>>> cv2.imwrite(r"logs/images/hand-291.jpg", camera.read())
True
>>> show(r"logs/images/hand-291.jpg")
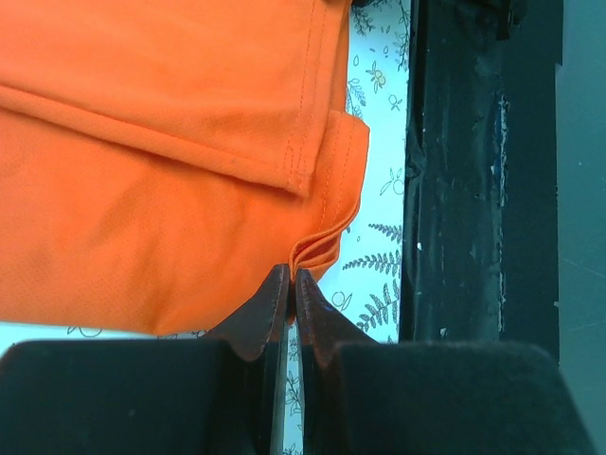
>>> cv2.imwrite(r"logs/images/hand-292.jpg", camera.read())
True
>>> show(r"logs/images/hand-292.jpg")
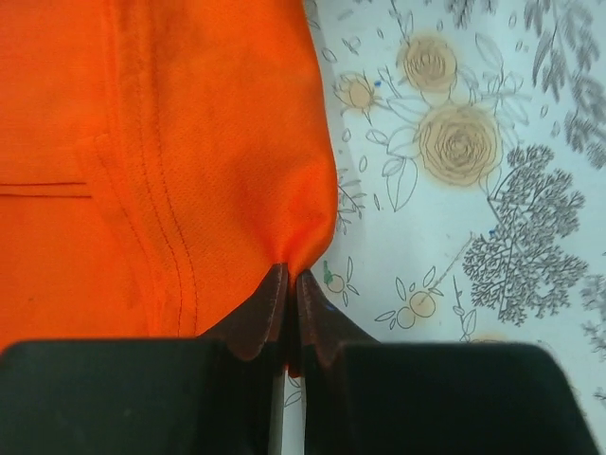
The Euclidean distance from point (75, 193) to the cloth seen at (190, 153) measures six centimetres.
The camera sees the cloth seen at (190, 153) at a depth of fourteen centimetres.
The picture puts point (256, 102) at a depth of fifteen centimetres.
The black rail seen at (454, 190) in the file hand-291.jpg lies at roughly twenty-three centimetres from the camera.
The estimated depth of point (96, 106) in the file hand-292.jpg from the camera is sixteen centimetres.
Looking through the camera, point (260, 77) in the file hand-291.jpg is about seventeen centimetres away.
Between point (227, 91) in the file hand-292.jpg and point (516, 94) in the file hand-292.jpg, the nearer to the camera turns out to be point (227, 91) in the file hand-292.jpg.
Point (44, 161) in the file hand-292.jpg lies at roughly sixteen centimetres from the camera.
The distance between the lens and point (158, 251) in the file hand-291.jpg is fifteen centimetres.
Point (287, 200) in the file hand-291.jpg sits seventeen centimetres from the camera.
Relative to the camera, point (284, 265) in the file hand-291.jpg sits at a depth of fifteen centimetres.
